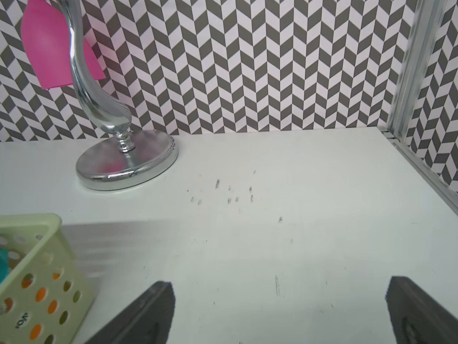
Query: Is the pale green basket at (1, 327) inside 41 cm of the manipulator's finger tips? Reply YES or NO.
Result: YES.
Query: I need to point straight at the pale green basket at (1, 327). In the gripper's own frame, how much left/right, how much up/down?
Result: Left 15.8 cm / down 5.2 cm.
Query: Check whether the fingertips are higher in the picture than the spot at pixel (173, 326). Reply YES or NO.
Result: YES.
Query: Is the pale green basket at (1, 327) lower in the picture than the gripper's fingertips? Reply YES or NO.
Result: YES.
